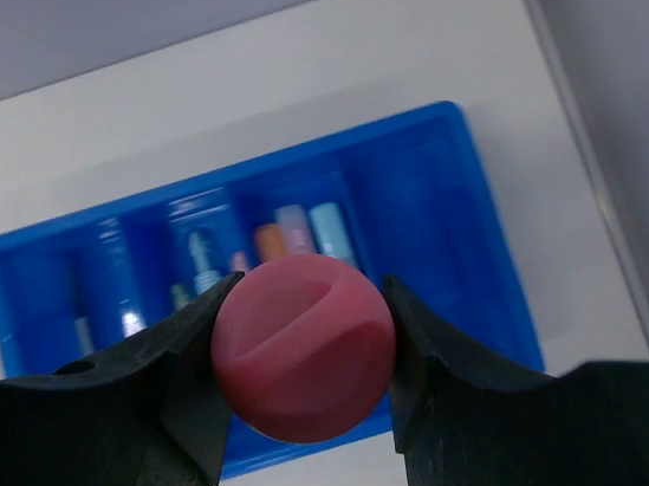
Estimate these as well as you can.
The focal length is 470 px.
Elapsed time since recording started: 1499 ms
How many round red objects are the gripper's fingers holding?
The gripper is holding one round red object.
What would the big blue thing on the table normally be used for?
It is normally used to hold small items and keep them sorted in separate compartments.
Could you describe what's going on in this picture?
A dark gripper is holding a round, reddish object up close to the camera. Below it, out of focus, a blue divided tray with several slim, colourful items in it sits on a pale surface.
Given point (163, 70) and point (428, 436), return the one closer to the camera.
Point (428, 436) is closest.
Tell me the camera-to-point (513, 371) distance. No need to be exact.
It's 7 cm away.
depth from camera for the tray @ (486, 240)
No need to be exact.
About 31 cm from the camera.
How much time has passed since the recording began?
1499 ms
